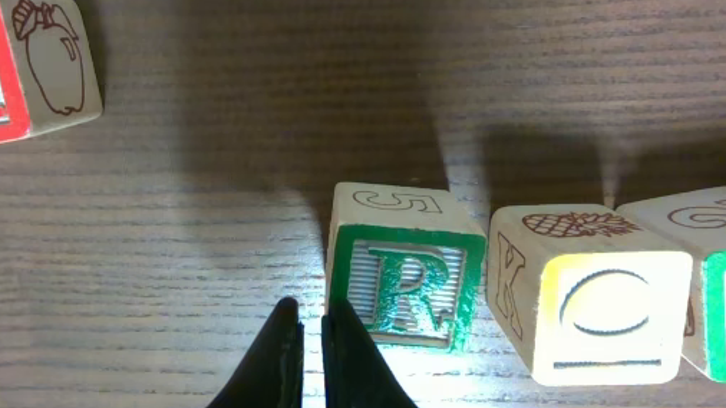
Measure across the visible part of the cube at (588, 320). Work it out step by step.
Physical size ≈ 4.1 cm
Edges: (588, 204), (588, 384)
Size in pixels = 384 - 204 = 180 px
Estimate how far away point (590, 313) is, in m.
0.094
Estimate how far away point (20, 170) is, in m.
0.124
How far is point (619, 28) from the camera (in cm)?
11.1
